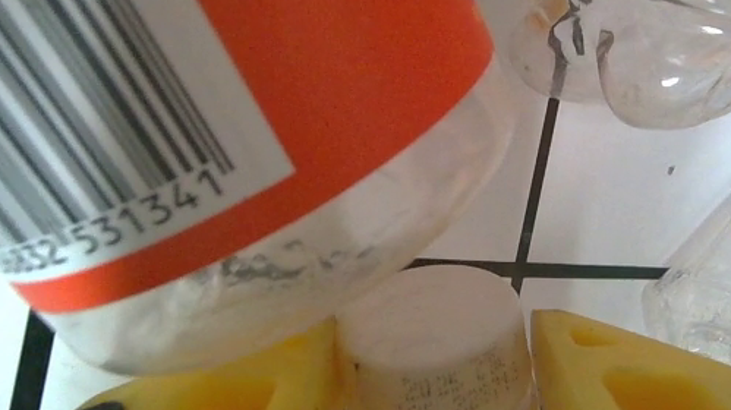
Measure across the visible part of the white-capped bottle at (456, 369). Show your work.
True span: about 2.5 cm
Edge pixels: (349, 376), (532, 365)
Apparent span = sqrt((532 - 349)^2 + (376 - 365)^2) = 183 px
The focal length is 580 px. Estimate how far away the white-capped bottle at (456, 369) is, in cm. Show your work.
Distance = focal length * true span / apparent span = 580 * 2.5 / 183 = 7.9 cm
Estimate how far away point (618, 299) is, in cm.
17.0
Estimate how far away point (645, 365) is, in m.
0.070
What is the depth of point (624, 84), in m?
0.103
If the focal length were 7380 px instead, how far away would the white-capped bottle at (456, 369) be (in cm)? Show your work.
Distance = focal length * true span / apparent span = 7380 * 2.5 / 183 = 100.8 cm
